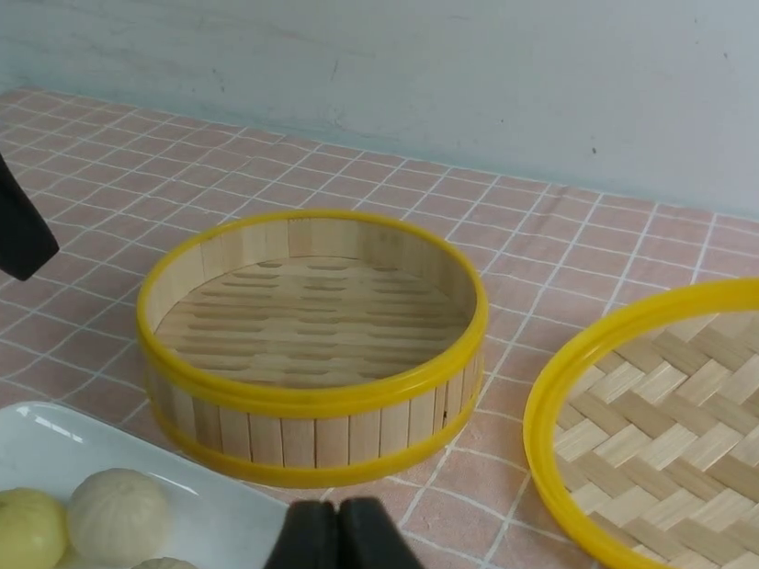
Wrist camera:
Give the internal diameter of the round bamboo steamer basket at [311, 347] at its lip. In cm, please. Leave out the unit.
21.1
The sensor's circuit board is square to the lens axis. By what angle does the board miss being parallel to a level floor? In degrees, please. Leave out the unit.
58
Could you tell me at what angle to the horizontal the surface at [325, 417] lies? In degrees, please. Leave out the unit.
87
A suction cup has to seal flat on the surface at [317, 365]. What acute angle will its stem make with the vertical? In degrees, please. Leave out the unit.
7
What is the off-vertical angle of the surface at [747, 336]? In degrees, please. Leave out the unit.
52
